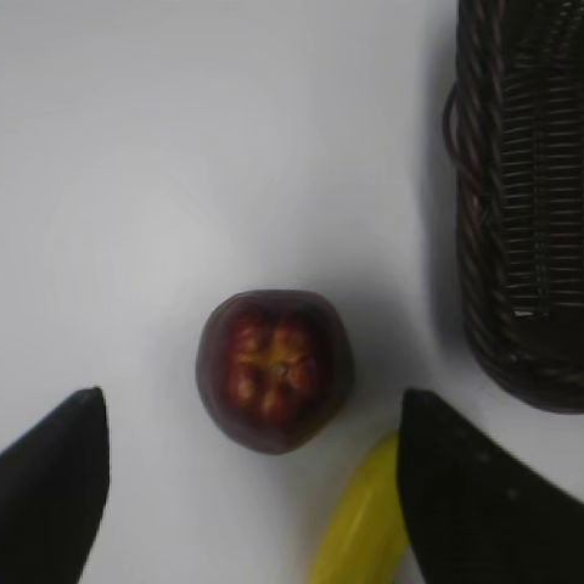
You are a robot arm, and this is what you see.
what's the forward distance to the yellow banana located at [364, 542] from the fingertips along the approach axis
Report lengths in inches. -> 3.9 in
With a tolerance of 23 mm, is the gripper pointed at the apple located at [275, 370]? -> No
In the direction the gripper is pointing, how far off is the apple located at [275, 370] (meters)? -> 0.101 m
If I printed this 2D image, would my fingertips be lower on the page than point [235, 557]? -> No
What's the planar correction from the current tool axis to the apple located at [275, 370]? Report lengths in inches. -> 0.4 in to the right; 1.7 in down
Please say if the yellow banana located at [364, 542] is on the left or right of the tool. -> Right
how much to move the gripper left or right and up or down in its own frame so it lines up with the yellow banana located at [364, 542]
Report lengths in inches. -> 1.9 in to the right; 4.9 in down
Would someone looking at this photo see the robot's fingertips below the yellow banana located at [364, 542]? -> No
